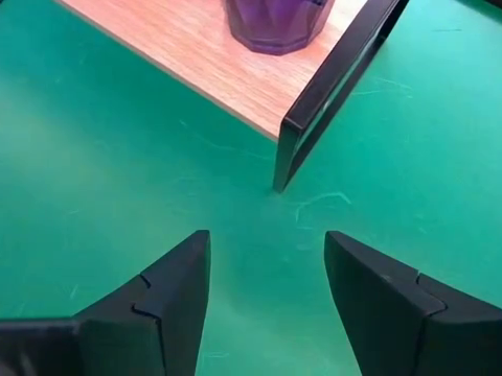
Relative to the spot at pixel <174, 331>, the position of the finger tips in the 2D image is higher.
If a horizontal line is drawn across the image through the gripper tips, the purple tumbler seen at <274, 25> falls above it.
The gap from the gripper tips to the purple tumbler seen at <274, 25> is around 0.12 m.
